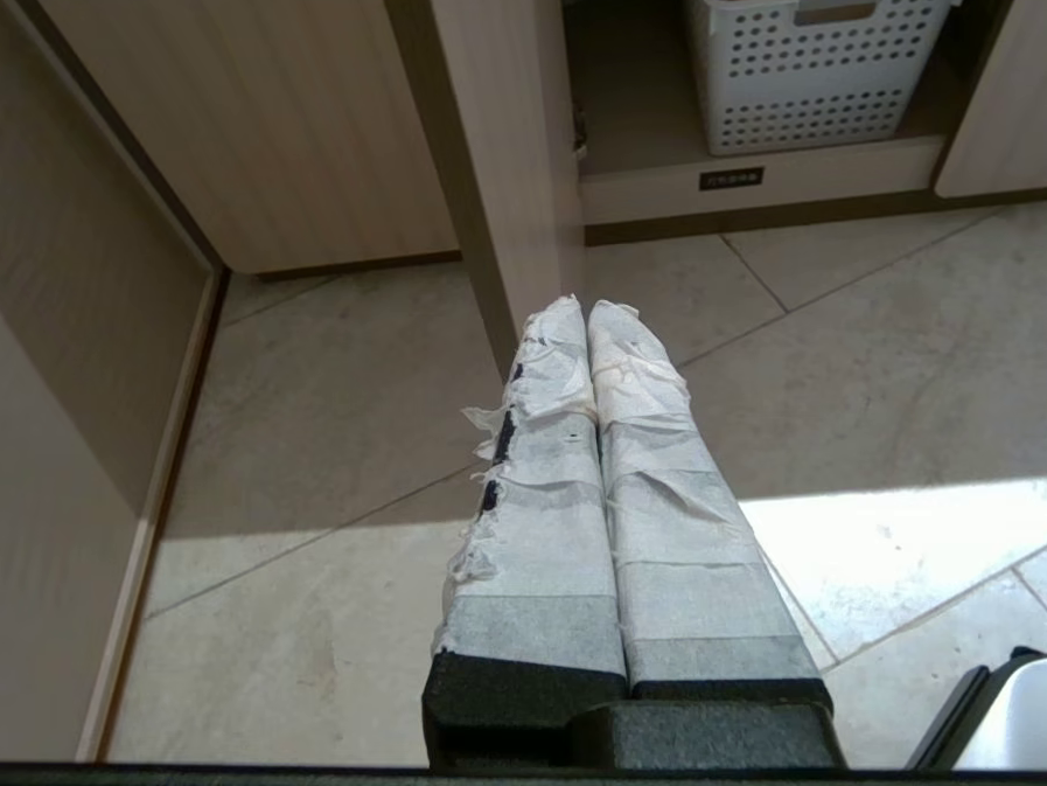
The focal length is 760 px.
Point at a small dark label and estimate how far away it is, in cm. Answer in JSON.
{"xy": [730, 178], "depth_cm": 86.3}
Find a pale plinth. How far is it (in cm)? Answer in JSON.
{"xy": [825, 172], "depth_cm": 86.4}
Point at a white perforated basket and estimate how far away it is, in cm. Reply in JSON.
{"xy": [811, 74], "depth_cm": 81.4}
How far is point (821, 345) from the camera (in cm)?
84.3
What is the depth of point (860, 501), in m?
0.740
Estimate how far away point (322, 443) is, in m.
0.863
